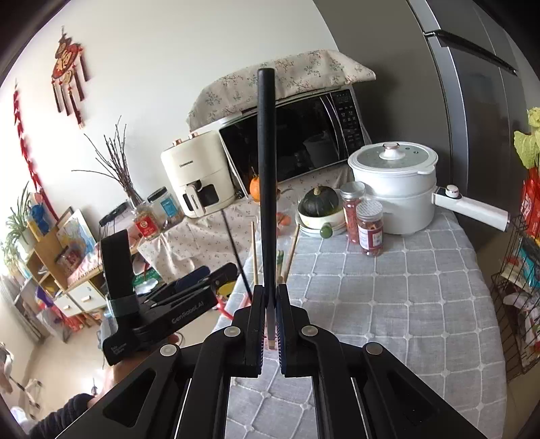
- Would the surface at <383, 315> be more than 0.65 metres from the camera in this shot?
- No
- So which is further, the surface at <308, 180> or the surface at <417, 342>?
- The surface at <308, 180>
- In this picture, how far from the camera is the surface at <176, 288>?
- 0.245 metres
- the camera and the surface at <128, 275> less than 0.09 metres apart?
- No
